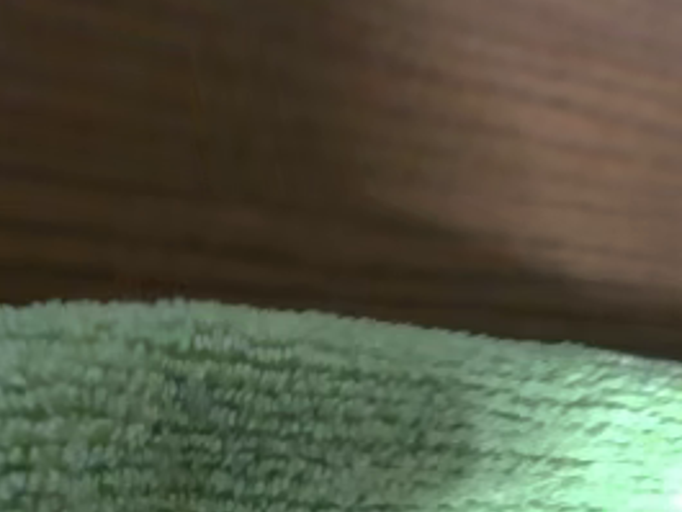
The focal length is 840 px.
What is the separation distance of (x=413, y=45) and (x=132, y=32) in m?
0.046

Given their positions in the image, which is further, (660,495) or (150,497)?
(660,495)

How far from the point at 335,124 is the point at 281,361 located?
4.2 centimetres

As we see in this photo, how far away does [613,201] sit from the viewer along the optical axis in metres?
0.167

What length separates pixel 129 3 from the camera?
0.128 m

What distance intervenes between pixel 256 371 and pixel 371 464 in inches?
0.86

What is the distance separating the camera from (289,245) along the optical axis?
5.32 inches

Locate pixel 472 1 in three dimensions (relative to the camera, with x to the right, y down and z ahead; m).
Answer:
(0.024, -0.046, 0.154)

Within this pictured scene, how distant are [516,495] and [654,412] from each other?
0.102 ft

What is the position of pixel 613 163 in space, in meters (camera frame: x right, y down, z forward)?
(0.056, -0.019, 0.167)

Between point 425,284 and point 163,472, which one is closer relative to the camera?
point 163,472

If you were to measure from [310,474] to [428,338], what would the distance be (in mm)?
28

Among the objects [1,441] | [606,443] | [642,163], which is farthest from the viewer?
[642,163]

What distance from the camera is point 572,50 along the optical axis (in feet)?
0.539

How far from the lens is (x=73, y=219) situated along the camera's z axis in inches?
4.81

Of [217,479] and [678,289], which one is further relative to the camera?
[678,289]

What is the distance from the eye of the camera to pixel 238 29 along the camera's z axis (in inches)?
5.29

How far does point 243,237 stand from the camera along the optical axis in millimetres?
132

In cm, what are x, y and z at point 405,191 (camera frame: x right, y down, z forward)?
(1.1, -1.1, 14.5)

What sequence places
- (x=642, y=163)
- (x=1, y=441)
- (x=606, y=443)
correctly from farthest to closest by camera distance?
(x=642, y=163), (x=606, y=443), (x=1, y=441)

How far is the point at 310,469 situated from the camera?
0.120 metres

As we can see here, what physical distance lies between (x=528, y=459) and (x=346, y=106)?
0.065m

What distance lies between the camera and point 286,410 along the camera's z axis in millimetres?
120
